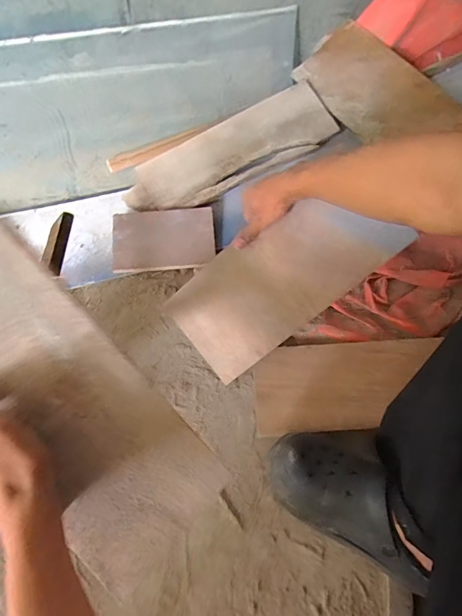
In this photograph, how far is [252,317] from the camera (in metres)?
0.631

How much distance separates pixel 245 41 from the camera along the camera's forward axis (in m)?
0.828

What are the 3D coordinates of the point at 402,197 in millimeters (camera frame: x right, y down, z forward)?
(152, -98, 346)

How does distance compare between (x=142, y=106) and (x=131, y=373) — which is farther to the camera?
(x=142, y=106)

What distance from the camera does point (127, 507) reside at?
36.3cm

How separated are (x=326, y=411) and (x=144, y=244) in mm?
457

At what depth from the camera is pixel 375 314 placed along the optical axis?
0.731 metres

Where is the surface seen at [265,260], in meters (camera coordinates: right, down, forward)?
(0.054, -0.075, 0.609)

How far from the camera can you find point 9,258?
381 mm

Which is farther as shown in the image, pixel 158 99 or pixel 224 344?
pixel 158 99

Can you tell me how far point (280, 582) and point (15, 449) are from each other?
1.358ft

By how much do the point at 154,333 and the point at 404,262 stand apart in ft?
1.630

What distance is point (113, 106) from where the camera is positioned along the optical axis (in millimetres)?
825

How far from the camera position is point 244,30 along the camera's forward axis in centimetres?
81.8

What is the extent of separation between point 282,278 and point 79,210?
0.501m

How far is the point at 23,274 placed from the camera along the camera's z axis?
381 mm

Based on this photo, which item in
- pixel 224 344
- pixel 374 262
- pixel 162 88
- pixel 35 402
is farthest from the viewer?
pixel 162 88

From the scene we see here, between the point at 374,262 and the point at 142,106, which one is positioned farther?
the point at 142,106

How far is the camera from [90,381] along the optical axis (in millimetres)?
379

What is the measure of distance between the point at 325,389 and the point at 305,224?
270 millimetres

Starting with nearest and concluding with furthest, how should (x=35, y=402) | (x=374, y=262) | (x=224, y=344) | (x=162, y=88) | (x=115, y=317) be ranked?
(x=35, y=402), (x=374, y=262), (x=224, y=344), (x=115, y=317), (x=162, y=88)

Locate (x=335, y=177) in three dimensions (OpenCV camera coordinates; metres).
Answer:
(0.112, -0.140, 0.419)

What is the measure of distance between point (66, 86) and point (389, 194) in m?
0.716
